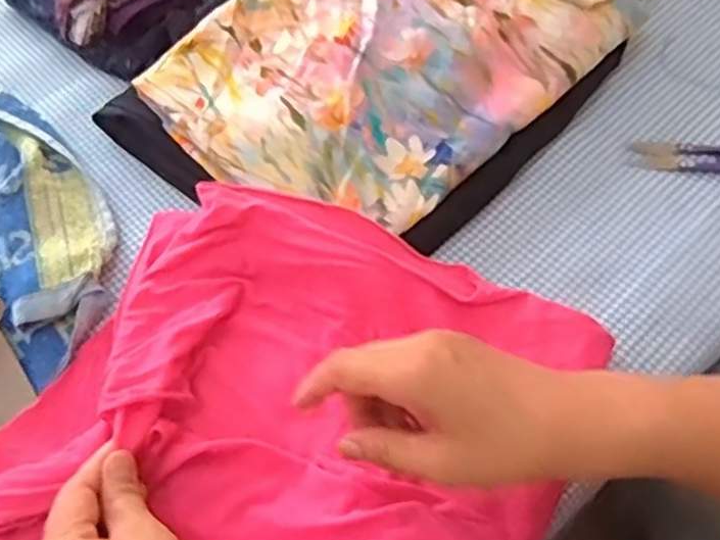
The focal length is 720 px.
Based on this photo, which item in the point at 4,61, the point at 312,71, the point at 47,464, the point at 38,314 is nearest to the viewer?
the point at 47,464

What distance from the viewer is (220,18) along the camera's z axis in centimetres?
50.3

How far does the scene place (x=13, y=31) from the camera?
579mm

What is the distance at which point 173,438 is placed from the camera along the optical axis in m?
0.384

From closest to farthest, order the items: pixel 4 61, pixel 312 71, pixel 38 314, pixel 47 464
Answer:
1. pixel 47 464
2. pixel 38 314
3. pixel 312 71
4. pixel 4 61

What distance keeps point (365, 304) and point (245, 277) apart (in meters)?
0.080

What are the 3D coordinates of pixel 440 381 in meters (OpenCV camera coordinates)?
(0.035, 0.050, 0.321)

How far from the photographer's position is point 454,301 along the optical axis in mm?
437

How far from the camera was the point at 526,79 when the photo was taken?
0.505 m

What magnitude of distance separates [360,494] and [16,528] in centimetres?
18.3

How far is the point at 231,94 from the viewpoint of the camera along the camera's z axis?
483 millimetres

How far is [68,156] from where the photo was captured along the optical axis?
1.652 ft

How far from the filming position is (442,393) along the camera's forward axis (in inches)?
12.65

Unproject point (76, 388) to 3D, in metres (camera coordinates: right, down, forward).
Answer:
(-0.175, 0.073, 0.425)

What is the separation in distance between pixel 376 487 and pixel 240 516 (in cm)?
7.5

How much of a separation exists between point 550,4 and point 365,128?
0.538 feet

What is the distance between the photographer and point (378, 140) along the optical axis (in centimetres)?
47.9

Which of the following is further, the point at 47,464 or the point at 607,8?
the point at 607,8

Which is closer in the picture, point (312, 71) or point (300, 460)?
point (300, 460)

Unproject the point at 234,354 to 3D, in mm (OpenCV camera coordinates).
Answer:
(-78, 53, 434)

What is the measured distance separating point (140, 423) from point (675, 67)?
458 mm

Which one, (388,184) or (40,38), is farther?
(40,38)

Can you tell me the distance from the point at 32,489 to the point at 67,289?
5.03 inches
